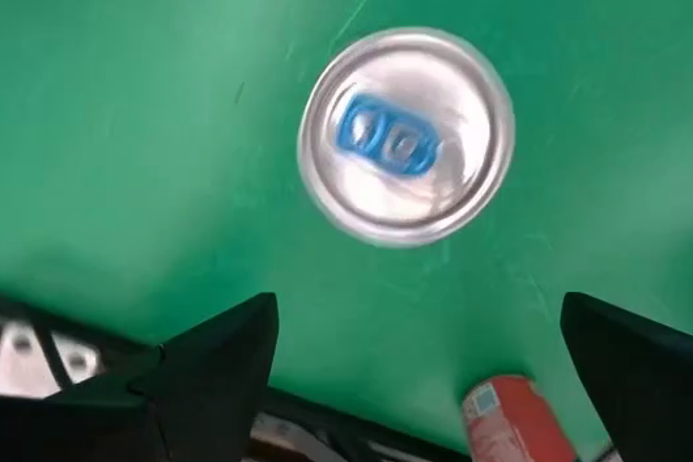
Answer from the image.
The along-axis distance from the fingertips to the silver can at (407, 135) works out to 14.5 centimeters.
To face the silver can at (407, 135) head-on, the arm should shift in its camera frame up.
